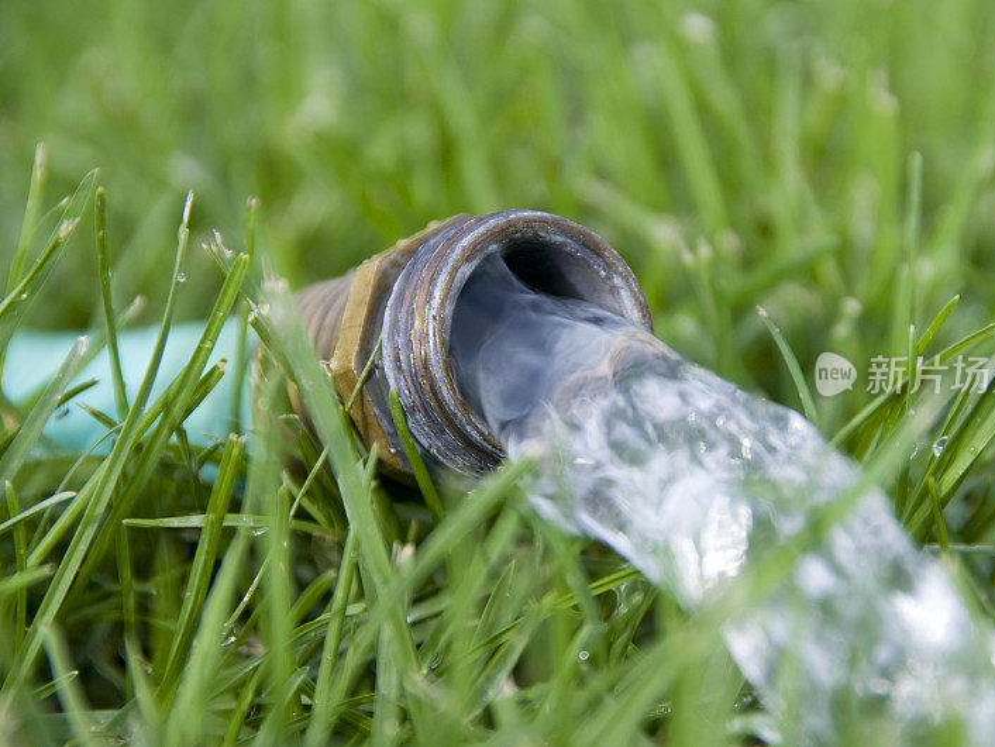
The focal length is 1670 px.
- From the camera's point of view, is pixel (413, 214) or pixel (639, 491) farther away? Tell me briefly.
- Pixel (413, 214) is more distant.
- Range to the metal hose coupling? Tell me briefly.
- About 167 millimeters.
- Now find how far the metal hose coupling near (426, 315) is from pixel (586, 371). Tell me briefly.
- They're about 17 millimeters apart.
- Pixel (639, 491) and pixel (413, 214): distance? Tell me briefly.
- Around 94 millimeters.
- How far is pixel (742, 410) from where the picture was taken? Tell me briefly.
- Roughly 170 millimeters from the viewpoint.
